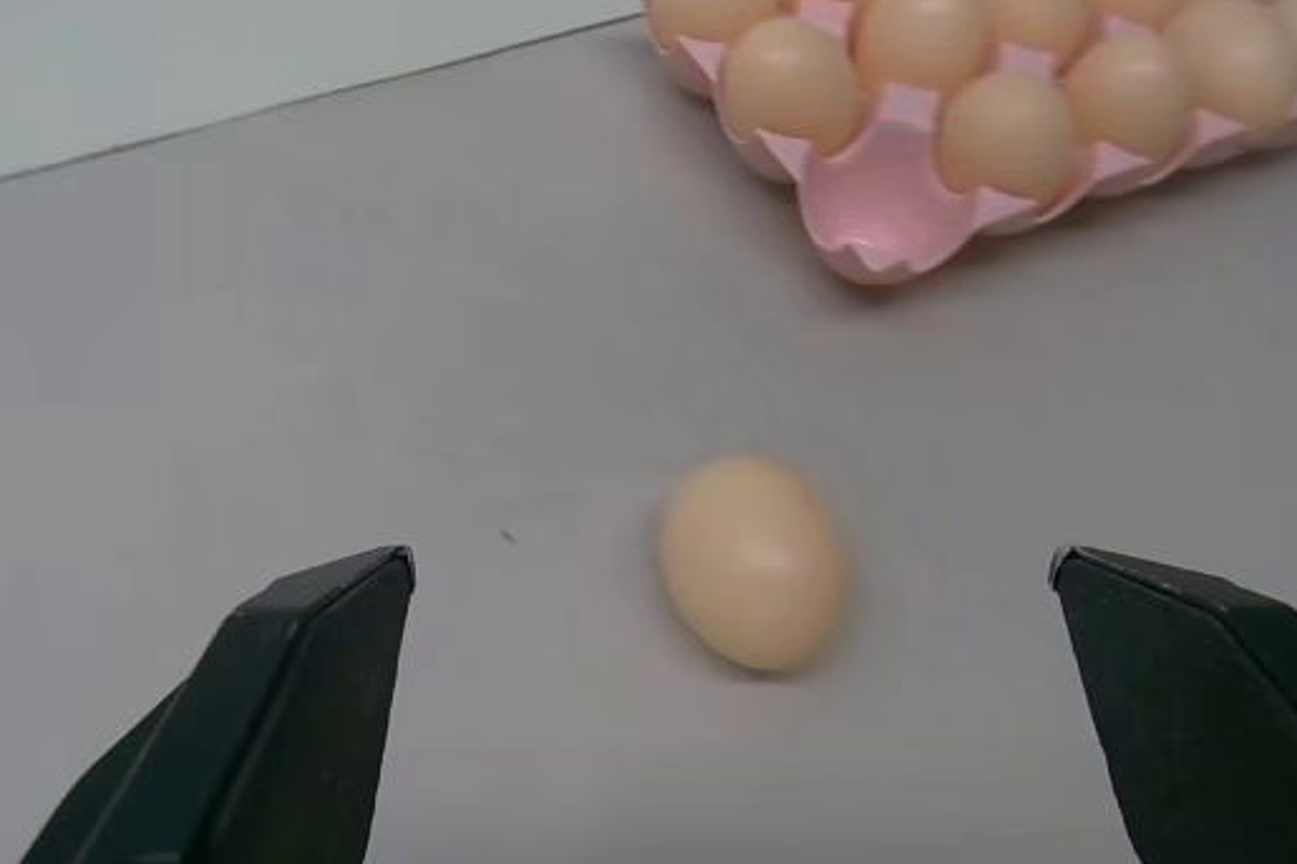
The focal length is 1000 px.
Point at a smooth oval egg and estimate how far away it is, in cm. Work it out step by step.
Pixel: (1006, 137)
Opposite edges: (942, 125), (1076, 144)
Span in the image = √((1076 − 942)² + (144 − 125)²) = 135 px
Actual span ≈ 3.8 cm
Distance = focal length × actual span ÷ span in the image = 1000 × 3.8 ÷ 135 = 28.1 cm
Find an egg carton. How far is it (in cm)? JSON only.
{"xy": [882, 222], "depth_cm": 28.8}
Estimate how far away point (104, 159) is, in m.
0.28
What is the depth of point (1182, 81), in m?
0.29
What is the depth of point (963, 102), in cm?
27.7
